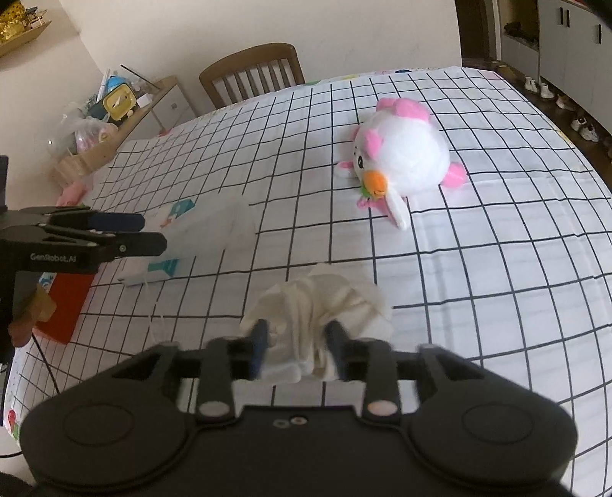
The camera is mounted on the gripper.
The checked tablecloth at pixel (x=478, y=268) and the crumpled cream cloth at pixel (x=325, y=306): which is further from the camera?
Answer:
I think the checked tablecloth.
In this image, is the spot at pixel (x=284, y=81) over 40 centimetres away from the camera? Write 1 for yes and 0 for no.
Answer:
1
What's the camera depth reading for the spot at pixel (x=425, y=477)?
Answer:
3.6 centimetres from the camera.
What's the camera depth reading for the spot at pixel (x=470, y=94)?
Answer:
34.8 centimetres from the camera.
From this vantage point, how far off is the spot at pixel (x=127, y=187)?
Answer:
50.5 centimetres or so.
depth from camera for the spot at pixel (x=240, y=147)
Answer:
Depth: 42.6 centimetres.
